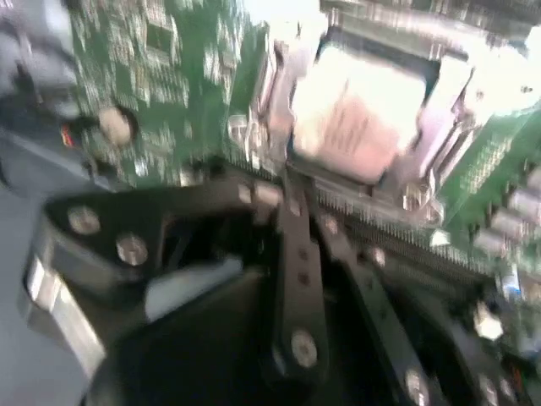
The distance between the lens and the cpu at pixel (359,110) is 126 millimetres.
From the camera's viewpoint, the closer of pixel (326,199) and pixel (358,37) is pixel (358,37).
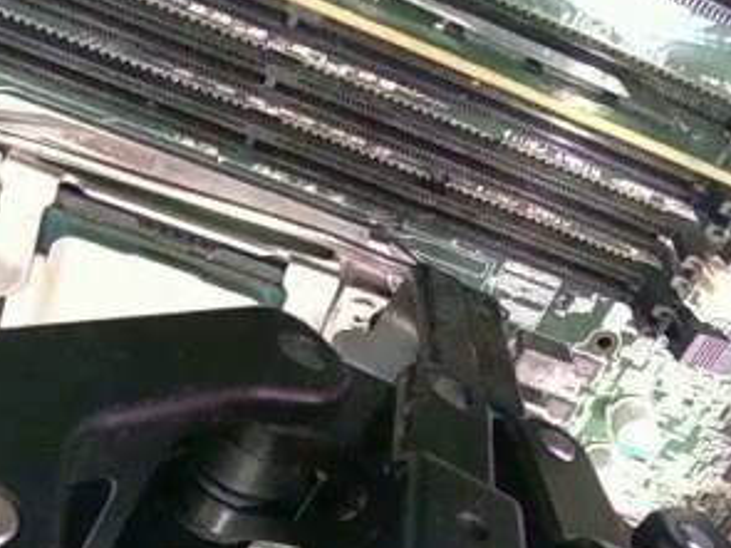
The distance between the lens and the cpu at pixel (135,234) is 173 millimetres.
From the camera's viewpoint, the closer of pixel (97,45) and pixel (100,407) is pixel (100,407).
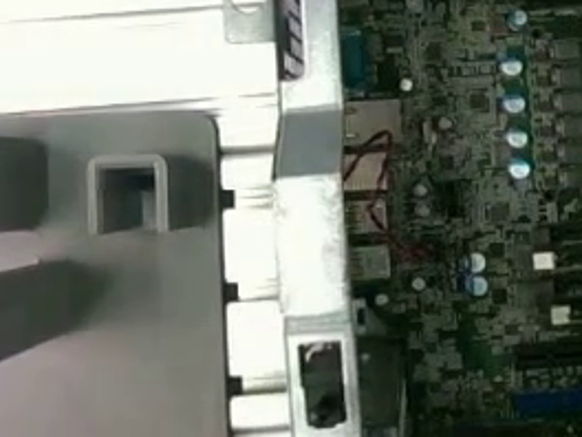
The distance between the lens and the motherboard at pixel (472,144) is 350 millimetres.
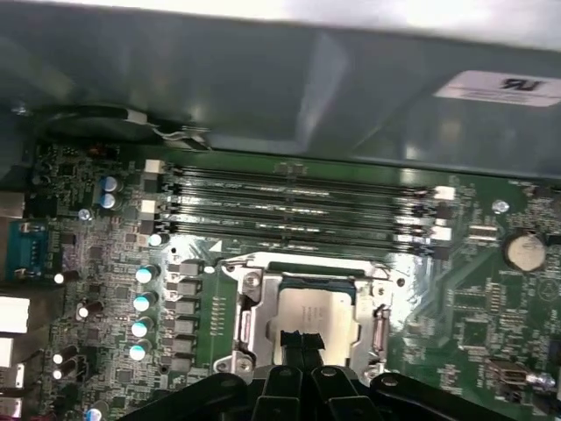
The distance between the lens and pixel (10,303) is 162 millimetres.
